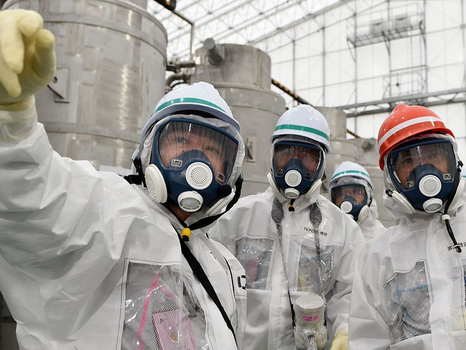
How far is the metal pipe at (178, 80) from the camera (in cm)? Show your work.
Endpoints: (165, 84), (191, 74)
Real span ≈ 27.2 cm
Apparent span = √((191 − 165)² + (84 − 74)²) = 28 px
Focal length ≈ 480 px
Depth = focal length × real span ÷ apparent span = 480 × 27.2 ÷ 28 = 466.3 cm
